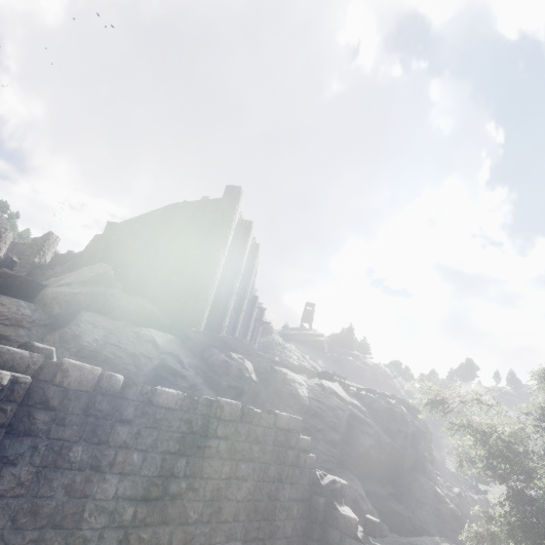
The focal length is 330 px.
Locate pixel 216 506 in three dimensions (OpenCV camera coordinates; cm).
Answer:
(-128, 528, 748)

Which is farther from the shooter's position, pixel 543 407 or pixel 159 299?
pixel 159 299

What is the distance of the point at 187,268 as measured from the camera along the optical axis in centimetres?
2461

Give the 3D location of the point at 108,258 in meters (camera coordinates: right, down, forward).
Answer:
(-12.91, -1.12, 25.78)

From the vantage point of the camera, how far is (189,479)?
7.11 meters

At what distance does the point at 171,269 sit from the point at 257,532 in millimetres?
19206

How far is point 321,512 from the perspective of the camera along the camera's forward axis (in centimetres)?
961

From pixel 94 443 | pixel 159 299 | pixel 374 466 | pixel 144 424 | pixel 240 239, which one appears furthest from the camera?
pixel 240 239

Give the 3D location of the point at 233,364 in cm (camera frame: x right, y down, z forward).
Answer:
(-204, 480, 1713)

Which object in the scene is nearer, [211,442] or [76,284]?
[211,442]

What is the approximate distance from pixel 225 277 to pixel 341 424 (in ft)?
47.6

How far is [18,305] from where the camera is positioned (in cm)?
1552

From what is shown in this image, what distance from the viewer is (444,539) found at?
16977 millimetres

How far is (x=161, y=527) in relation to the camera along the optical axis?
21.6 ft

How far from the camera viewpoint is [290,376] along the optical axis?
61.1ft

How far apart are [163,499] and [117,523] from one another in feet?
2.93

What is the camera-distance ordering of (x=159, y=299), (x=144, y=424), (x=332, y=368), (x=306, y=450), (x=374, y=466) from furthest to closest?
(x=332, y=368) > (x=159, y=299) > (x=374, y=466) > (x=306, y=450) > (x=144, y=424)

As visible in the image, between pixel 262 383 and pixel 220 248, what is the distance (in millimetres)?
10481

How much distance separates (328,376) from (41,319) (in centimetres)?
1704

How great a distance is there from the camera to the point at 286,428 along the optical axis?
922cm

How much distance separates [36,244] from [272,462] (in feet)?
89.1

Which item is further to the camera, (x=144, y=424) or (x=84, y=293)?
(x=84, y=293)

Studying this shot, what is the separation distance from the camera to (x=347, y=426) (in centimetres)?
1851
